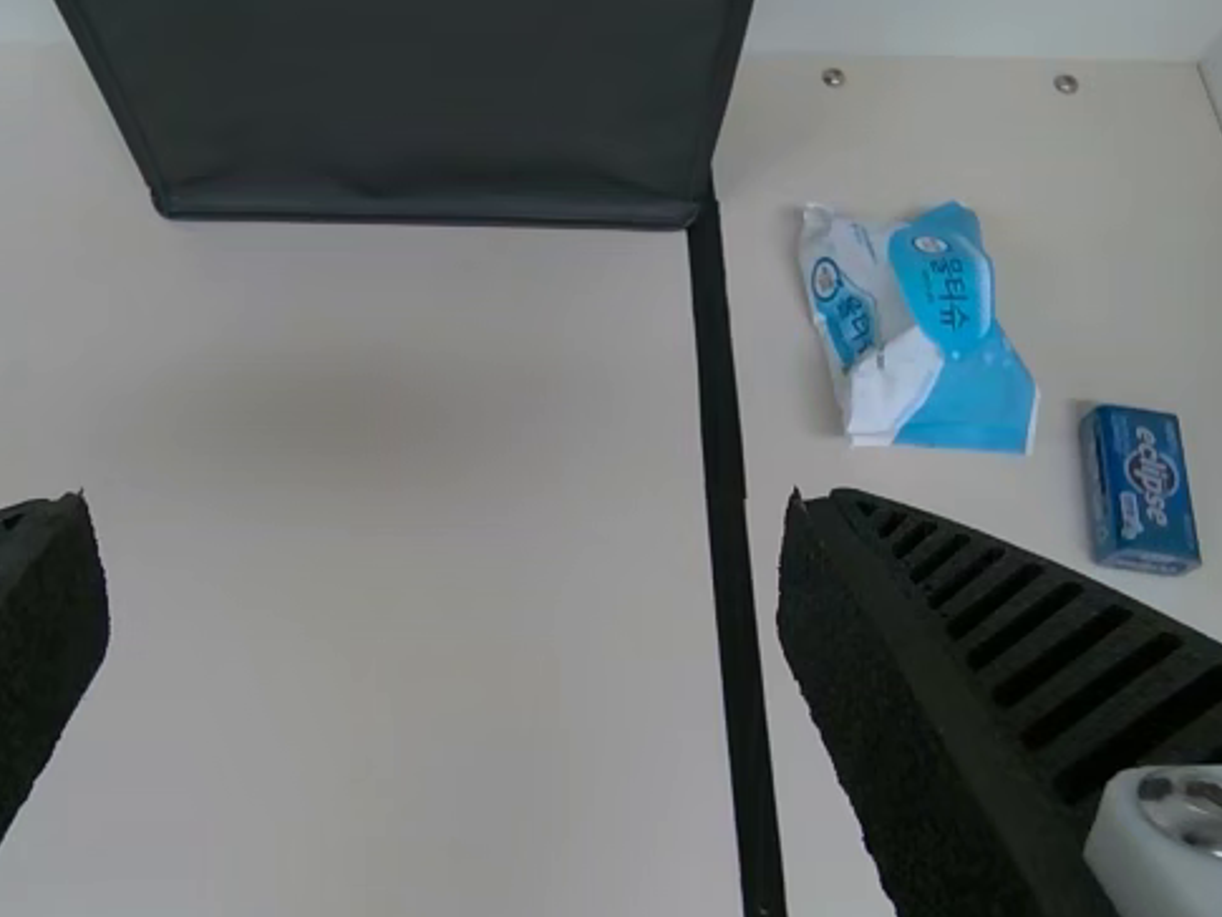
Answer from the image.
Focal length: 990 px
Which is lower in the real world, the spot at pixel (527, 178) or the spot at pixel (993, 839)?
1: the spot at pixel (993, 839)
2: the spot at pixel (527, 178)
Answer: 2
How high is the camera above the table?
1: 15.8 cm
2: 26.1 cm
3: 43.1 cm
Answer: 3
